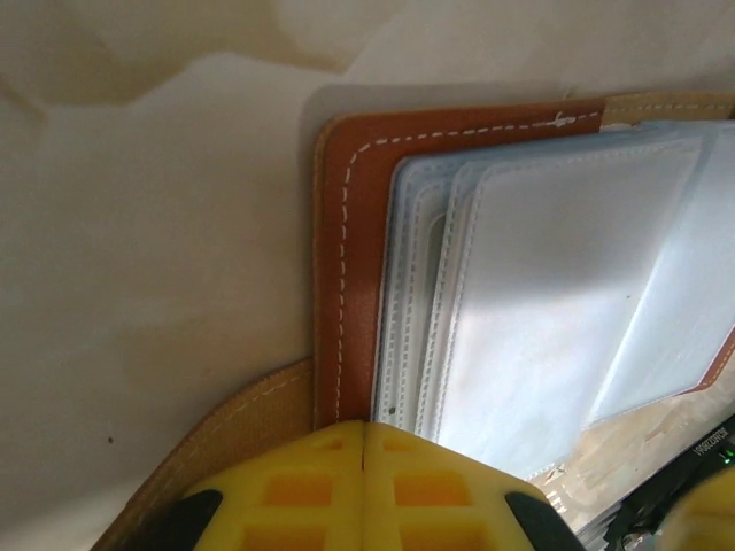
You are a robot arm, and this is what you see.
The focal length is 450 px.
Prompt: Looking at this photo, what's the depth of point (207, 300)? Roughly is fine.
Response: approximately 6 cm

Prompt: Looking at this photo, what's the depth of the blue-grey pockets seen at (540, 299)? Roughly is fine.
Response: approximately 9 cm

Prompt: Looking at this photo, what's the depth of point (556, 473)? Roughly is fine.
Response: approximately 19 cm

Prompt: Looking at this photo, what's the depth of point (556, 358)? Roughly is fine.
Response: approximately 11 cm

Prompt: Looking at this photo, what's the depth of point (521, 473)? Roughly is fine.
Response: approximately 13 cm

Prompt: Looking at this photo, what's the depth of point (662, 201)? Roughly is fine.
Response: approximately 9 cm

